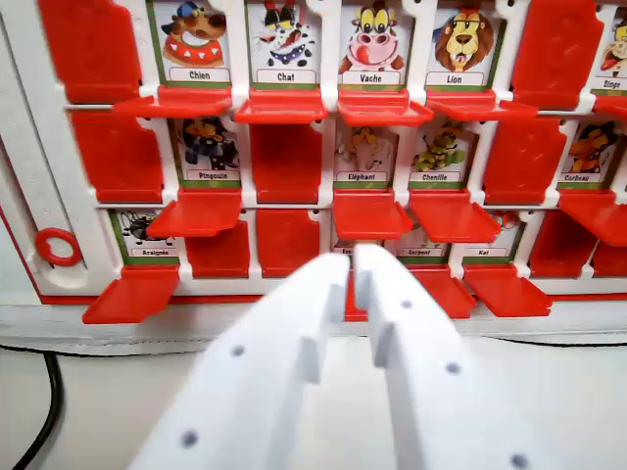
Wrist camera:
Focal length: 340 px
Operator: Not the pixel distance, the real one: how far is the board near (x=20, y=147) from point (x=611, y=260), in cm? Number only.
Robot: 26.2
Operator: Not the pixel distance, the real one: how far is point (x=398, y=283) from point (x=299, y=154), in cm? Number only.
Robot: 7.1
Operator: Not the pixel distance, the real one: how far is point (x=539, y=136) from point (x=306, y=117), in cm? Number only.
Robot: 9.5
Operator: Not the pixel distance, the real one: how far is point (x=55, y=53) from point (x=315, y=65), in cm? Number only.
Robot: 8.7
Operator: Say which is more distant from the camera: point (x=611, y=260) or point (x=299, y=154).
Robot: point (x=611, y=260)
